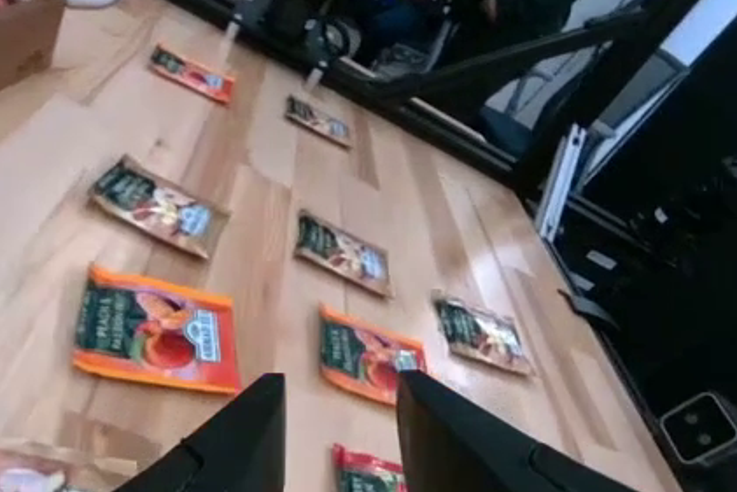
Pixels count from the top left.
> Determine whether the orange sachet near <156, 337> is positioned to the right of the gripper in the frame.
No
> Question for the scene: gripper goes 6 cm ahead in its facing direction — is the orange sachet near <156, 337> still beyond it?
Yes
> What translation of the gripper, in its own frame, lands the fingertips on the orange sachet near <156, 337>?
Left: 7.3 cm, down: 4.7 cm, forward: 14.0 cm
